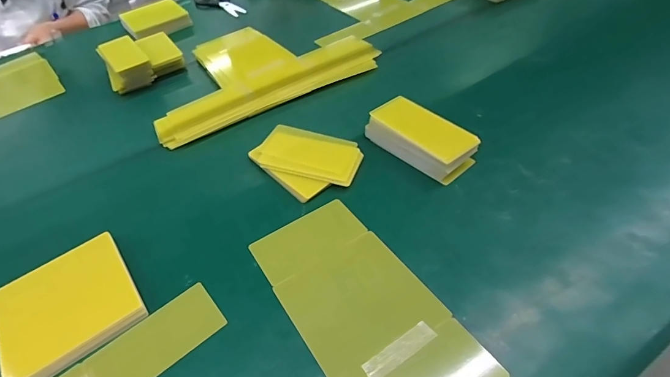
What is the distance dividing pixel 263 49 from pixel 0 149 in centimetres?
54.0

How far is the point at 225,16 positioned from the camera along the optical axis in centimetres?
96.8

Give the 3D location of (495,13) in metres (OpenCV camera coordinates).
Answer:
(0.394, -0.438, 0.982)

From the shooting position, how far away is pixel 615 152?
576 millimetres

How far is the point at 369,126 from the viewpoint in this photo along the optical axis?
1.889 feet

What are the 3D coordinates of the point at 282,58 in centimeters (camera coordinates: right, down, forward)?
(-10.9, -25.8, 73.3)

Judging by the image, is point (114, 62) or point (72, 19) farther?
point (72, 19)

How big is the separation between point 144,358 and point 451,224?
1.247ft

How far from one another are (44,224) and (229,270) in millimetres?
322

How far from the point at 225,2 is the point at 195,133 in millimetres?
553

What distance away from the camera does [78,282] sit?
404 mm

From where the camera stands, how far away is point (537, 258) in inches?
17.39

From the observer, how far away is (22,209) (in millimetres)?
523

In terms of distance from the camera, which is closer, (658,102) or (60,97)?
(60,97)

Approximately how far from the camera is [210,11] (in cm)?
99.0

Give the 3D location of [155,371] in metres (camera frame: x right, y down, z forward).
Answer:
(-0.182, 0.185, 0.355)

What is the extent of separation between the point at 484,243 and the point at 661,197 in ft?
0.749

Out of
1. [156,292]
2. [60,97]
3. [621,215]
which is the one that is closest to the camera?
[156,292]

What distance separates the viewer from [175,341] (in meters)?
0.376

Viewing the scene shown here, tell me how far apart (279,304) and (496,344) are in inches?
8.57

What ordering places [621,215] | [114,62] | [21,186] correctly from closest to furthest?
[621,215]
[21,186]
[114,62]

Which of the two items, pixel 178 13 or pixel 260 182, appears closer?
pixel 260 182

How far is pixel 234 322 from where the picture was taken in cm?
39.1
